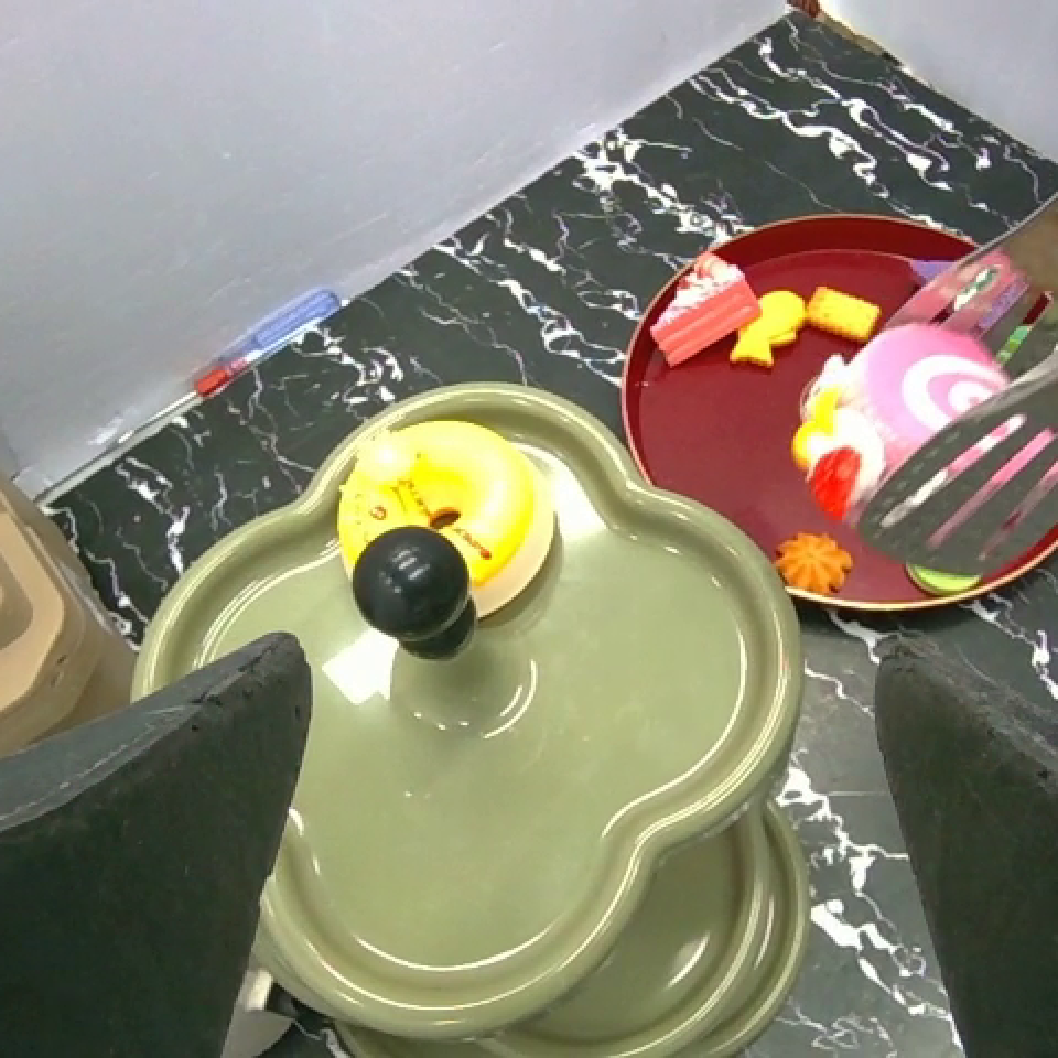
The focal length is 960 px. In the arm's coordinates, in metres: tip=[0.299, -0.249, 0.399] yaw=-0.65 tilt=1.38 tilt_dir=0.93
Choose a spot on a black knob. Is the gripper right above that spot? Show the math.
Black knob: at (411, 583)
Where the gripper would land: (613, 831)
Gap right in the image ≈ -0.047 m
Gap up in the image ≈ 0.046 m
Image right, in the arm's axes = (cos(yaw), sin(yaw)) = (cos(-0.65), sin(-0.65)) = (0.796, -0.605)
Image up, in the arm's axes = (-sin(yaw), cos(yaw)) = (0.605, 0.796)
Move = gap right * image right + gap up * image up = -0.047 * (0.796, -0.605) + 0.046 * (0.605, 0.796) = (-0.010, 0.065) m
New position = tip + move = (0.299, -0.249) + (-0.010, 0.065) = (0.289, -0.184) m
Length of the move = sqrt((-0.010)^2 + 0.065^2) = 0.066 m
Lined up (within 0.02 m)? 0.066 >= 0.02, so no
